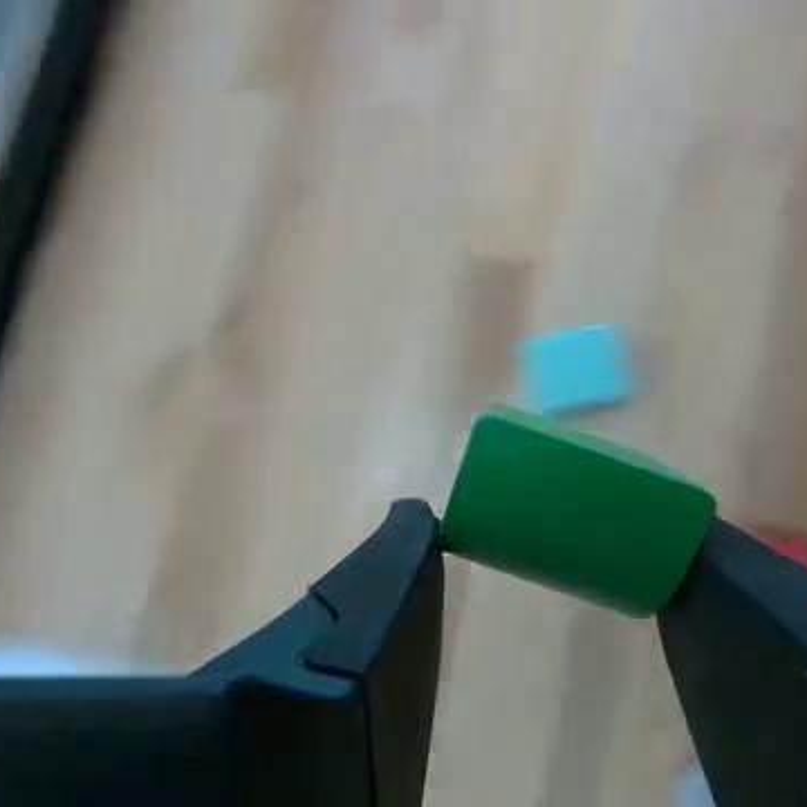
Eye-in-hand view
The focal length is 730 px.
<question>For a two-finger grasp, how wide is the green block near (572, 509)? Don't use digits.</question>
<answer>two centimetres</answer>
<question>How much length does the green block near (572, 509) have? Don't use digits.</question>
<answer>three centimetres</answer>
